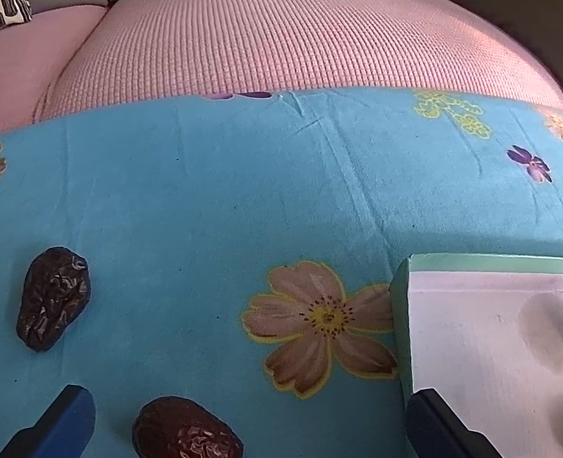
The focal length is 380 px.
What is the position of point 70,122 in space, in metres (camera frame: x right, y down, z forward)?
(-0.178, -0.098, 0.279)

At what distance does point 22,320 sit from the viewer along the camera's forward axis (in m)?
0.154

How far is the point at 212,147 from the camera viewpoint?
260mm

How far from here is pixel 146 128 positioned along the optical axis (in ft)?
0.893

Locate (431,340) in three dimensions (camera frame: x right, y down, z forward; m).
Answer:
(0.078, 0.055, 0.175)

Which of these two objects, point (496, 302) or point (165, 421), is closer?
point (165, 421)

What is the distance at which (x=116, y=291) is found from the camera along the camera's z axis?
18.7cm

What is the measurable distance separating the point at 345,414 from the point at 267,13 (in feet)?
1.520

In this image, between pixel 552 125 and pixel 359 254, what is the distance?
0.329 meters

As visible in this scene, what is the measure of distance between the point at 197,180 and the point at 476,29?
0.520 metres

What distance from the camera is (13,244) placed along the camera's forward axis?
0.660ft

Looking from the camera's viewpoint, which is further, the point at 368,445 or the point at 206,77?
the point at 206,77

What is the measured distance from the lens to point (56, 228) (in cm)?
21.1

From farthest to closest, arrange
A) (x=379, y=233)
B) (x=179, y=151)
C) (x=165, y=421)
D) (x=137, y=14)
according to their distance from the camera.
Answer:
1. (x=137, y=14)
2. (x=179, y=151)
3. (x=379, y=233)
4. (x=165, y=421)

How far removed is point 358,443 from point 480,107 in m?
0.333

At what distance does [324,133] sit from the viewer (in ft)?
0.904

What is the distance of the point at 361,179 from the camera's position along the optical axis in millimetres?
247

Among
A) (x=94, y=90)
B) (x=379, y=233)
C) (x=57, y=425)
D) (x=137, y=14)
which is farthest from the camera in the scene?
(x=137, y=14)

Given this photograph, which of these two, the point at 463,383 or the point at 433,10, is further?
the point at 433,10

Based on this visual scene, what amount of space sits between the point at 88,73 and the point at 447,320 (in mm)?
423

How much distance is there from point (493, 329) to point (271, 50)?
33.7 centimetres

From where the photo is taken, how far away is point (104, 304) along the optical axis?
0.596ft

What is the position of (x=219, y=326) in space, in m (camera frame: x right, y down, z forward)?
(-0.031, 0.048, 0.180)
